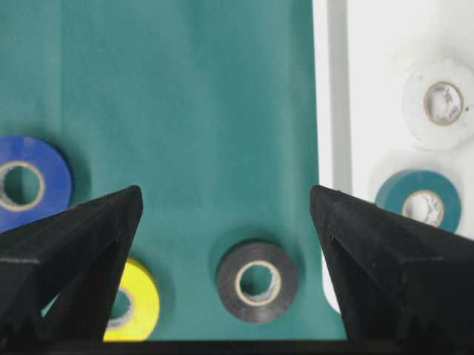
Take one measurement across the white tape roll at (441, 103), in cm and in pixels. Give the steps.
Real span ≈ 7.3 cm
Edge pixels: (438, 60), (438, 149)
Span in the image = 149 - 60 = 89 px
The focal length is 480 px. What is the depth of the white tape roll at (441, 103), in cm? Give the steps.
Distance = focal length × real span / span in the image = 480 × 7.3 / 89 = 39.4 cm
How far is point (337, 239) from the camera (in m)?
0.128
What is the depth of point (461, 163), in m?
0.422
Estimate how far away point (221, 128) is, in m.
0.389
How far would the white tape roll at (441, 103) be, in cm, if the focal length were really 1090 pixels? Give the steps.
Distance = focal length × real span / span in the image = 1090 × 7.3 / 89 = 89.4 cm
